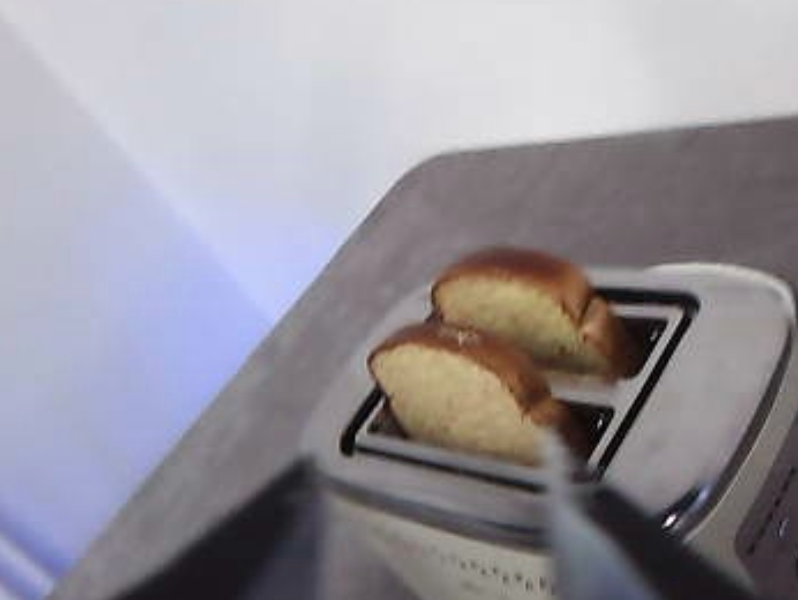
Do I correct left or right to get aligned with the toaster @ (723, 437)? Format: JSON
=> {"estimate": "right"}
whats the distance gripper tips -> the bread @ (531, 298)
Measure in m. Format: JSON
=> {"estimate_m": 0.358}
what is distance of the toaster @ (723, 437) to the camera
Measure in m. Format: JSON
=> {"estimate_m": 0.405}
